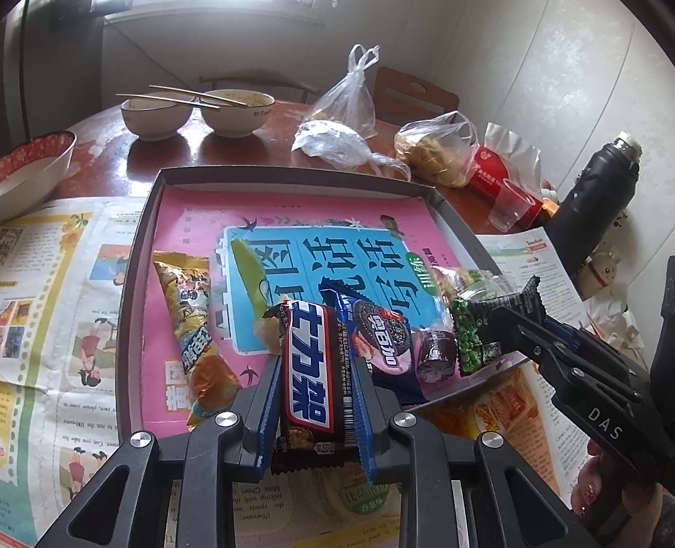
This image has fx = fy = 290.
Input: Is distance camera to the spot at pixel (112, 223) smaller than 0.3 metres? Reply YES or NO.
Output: YES
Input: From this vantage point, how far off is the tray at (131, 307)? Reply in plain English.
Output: 0.133 metres, roughly.
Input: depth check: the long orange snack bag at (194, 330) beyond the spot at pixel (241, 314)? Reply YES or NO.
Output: NO
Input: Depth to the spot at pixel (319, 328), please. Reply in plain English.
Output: Its depth is about 0.119 metres.
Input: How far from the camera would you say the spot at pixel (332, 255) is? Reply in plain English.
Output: Depth: 0.238 metres.
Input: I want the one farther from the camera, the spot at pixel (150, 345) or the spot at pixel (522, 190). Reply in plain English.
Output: Looks like the spot at pixel (522, 190).
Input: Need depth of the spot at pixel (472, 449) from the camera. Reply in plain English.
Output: 0.067 metres from the camera.
